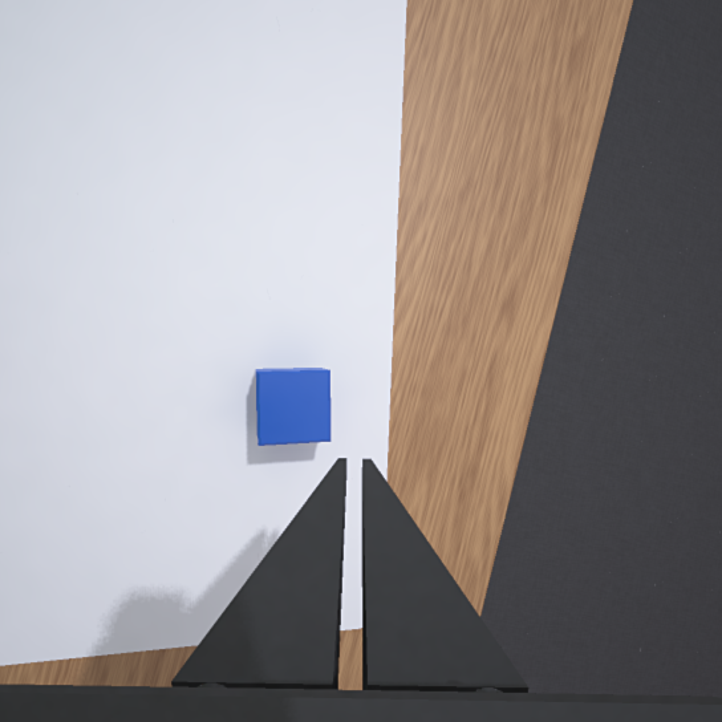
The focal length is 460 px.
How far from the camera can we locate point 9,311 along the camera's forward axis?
0.249 metres

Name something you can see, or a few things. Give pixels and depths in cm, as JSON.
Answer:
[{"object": "block", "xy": [293, 405], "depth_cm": 24.7}]

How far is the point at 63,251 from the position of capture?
254mm

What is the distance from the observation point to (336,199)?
29.0 cm

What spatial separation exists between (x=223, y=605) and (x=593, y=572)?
1265mm

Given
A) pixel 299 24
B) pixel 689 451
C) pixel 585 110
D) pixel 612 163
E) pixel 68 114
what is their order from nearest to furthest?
pixel 68 114 → pixel 299 24 → pixel 585 110 → pixel 612 163 → pixel 689 451

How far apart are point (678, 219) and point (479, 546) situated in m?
1.345

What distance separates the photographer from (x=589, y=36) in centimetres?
33.2

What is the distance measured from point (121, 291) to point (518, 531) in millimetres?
1167

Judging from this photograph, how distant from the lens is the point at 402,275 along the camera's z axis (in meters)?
0.303

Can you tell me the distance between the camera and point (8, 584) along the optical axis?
0.825 ft

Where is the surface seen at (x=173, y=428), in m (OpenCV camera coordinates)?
(-0.112, 0.040, 0.270)

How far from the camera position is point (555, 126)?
32.7 centimetres

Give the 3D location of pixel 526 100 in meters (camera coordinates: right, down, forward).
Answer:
(0.116, -0.183, 0.321)

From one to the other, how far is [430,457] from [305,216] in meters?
0.178

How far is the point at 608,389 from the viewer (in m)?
1.230

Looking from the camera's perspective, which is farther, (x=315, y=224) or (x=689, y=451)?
(x=689, y=451)

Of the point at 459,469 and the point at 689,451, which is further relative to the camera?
the point at 689,451
